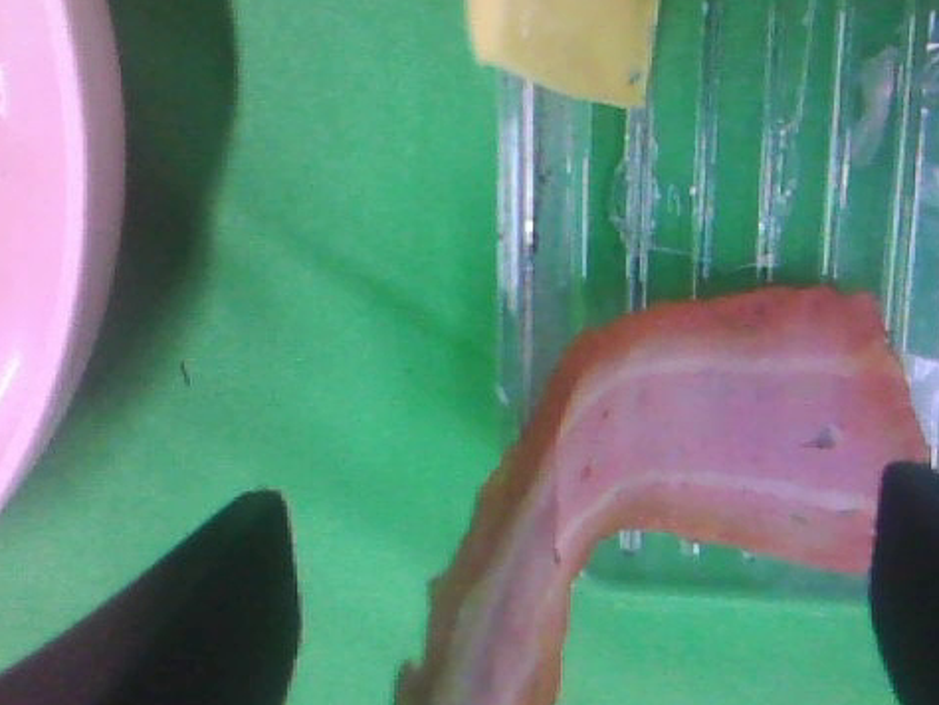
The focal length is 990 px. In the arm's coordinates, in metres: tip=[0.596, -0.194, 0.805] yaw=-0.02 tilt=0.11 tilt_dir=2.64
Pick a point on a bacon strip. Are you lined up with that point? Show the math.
Bacon strip: pixel (739, 420)
Spot straight below the gripper: (576, 480)
Offset right in the picture: about 0.026 m
Offset up in the picture: about -0.005 m, after correcting for the viewing angle (in raw pixels, the point is above the landing spot)
Picture right, in the arm's axes = (cos(yaw), sin(yaw)) = (cos(-0.02), sin(-0.02)) = (1.000, -0.020)
Picture up, in the arm's axes = (-sin(yaw), cos(yaw)) = (0.020, 1.000)
Move = offset right * picture right + offset up * picture up = 0.026 * (1.000, -0.020) + (-0.005) * (0.020, 1.000) = (0.026, -0.006) m
Goal = tip + move = (0.596, -0.194) + (0.026, -0.006) = (0.622, -0.200) m
Length of the move = sqrt(0.026^2 + (-0.006)^2) = 0.027 m
Lined up (within 0.02 m)? 0.027 >= 0.02, so no
